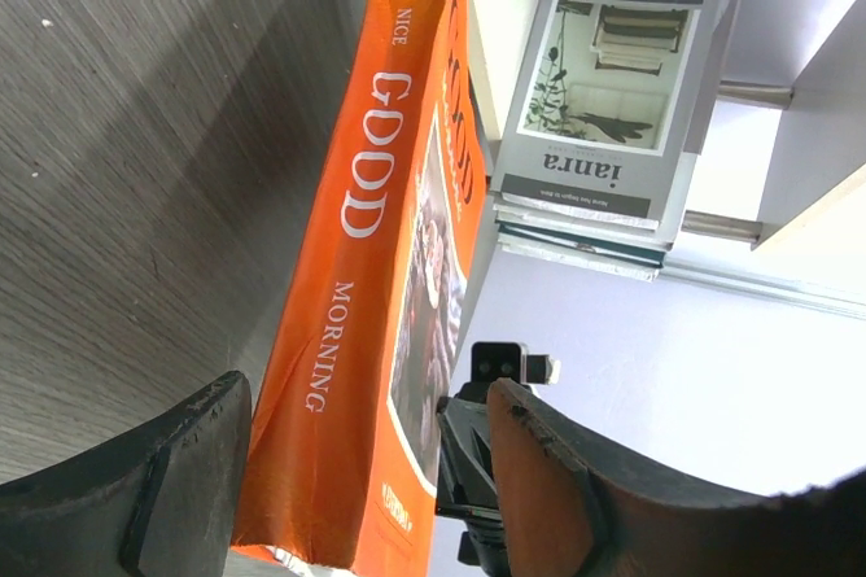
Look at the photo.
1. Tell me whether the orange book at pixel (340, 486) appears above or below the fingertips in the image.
below
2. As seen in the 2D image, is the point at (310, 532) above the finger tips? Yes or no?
no
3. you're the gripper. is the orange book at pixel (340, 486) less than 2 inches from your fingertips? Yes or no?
yes
